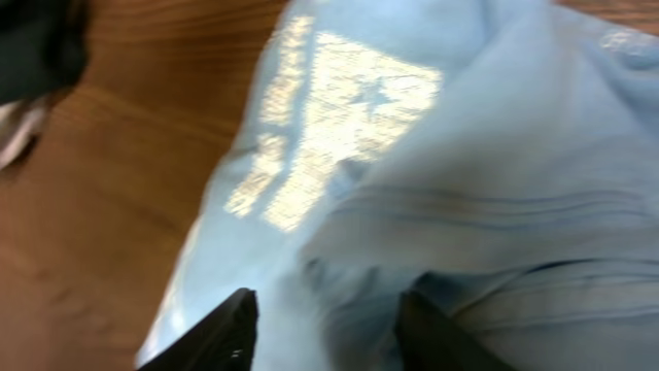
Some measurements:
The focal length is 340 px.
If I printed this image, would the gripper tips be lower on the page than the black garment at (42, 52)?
Yes.
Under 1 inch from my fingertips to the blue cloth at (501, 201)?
No.
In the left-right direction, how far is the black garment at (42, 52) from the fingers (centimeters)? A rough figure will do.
Left 22 centimeters.
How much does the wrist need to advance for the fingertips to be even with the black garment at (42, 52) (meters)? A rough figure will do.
0.20 meters.
